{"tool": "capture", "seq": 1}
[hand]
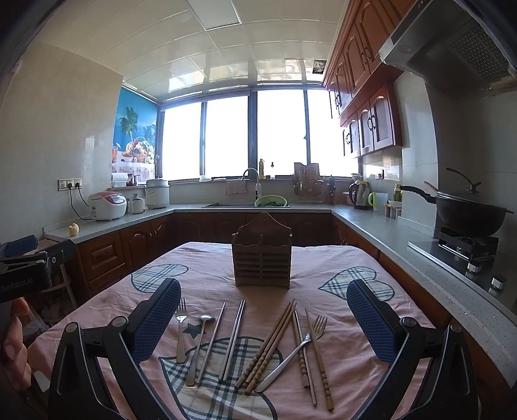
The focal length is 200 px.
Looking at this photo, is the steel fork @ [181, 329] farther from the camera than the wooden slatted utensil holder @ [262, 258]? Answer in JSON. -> {"estimate": false}
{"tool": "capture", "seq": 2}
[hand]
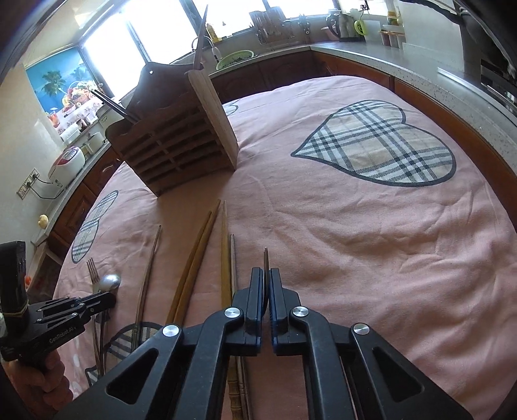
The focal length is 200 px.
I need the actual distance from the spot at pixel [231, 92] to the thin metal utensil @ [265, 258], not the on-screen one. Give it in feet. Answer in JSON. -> {"estimate_ft": 4.4}
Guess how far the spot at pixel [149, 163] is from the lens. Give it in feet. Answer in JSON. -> {"estimate_ft": 0.8}
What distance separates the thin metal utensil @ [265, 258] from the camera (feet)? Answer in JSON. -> {"estimate_ft": 0.5}
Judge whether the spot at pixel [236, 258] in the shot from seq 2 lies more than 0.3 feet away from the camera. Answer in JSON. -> {"estimate": true}
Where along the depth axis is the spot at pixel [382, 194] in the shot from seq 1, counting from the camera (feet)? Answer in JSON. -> {"estimate_ft": 4.3}
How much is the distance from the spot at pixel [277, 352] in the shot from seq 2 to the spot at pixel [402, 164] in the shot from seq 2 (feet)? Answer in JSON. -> {"estimate_ft": 0.6}
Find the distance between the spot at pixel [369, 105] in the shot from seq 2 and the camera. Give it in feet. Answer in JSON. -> {"estimate_ft": 0.8}
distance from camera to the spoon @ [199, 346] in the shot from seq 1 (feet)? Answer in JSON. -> {"estimate_ft": 0.9}
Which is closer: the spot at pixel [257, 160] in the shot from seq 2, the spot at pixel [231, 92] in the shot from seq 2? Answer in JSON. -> {"estimate": "spot at pixel [257, 160] in the shot from seq 2"}
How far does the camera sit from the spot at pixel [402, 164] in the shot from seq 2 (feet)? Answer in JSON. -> {"estimate_ft": 0.5}
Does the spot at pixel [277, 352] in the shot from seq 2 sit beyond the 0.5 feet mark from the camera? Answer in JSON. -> {"estimate": false}
